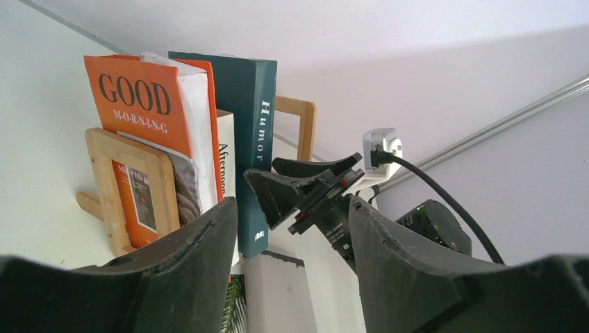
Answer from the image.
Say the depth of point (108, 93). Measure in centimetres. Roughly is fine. 34
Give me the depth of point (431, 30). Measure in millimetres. 655
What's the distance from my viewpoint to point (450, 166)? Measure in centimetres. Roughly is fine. 99
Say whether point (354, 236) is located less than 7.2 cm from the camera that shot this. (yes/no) No
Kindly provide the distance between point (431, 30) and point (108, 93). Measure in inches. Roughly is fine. 25
